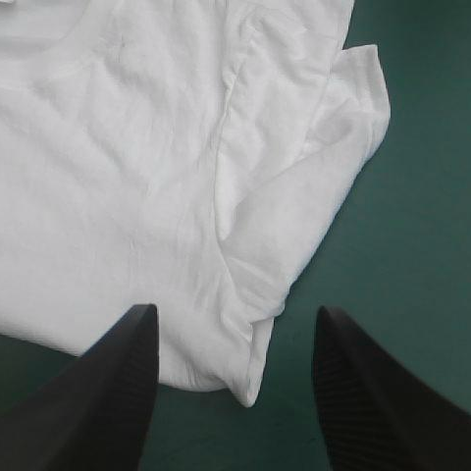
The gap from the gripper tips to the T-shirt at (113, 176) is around 217 millimeters.
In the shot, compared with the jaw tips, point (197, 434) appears lower.
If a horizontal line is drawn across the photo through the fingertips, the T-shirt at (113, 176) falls above it.
